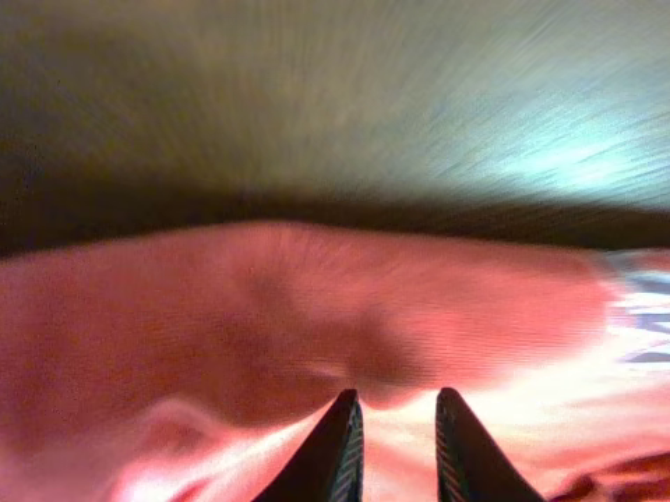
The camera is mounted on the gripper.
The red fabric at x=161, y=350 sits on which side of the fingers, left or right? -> left
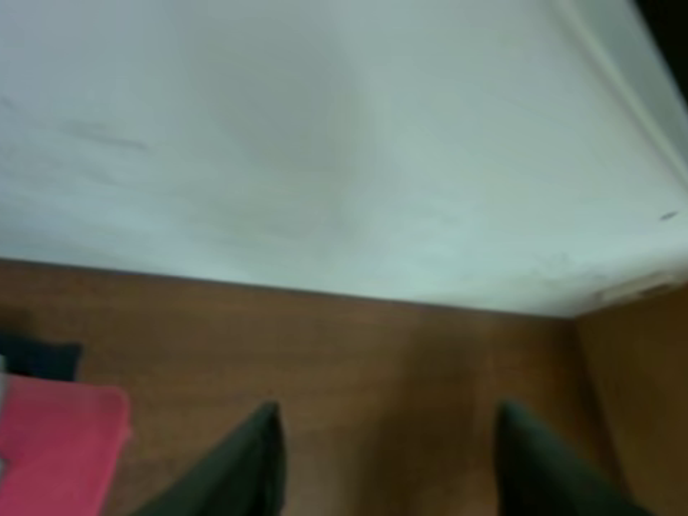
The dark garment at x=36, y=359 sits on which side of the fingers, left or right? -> left
